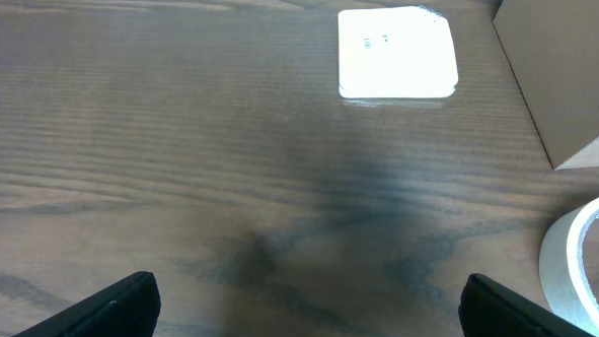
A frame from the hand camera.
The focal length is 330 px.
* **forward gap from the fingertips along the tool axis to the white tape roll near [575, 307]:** 3.7 cm
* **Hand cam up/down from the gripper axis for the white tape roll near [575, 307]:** down
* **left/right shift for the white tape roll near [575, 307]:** right 12.4 cm
